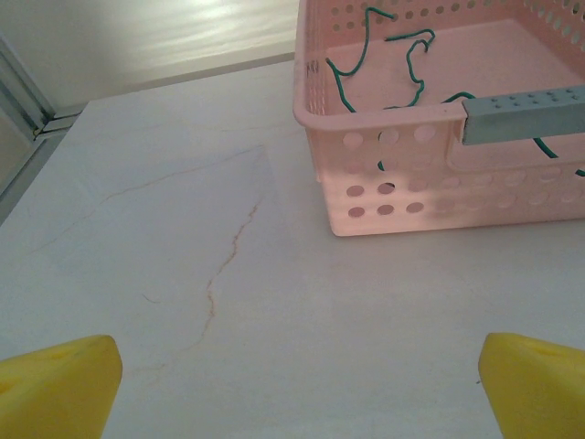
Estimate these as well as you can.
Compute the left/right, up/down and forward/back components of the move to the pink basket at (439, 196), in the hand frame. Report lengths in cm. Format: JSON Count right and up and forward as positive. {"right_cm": 6.9, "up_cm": 0.7, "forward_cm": 9.3}
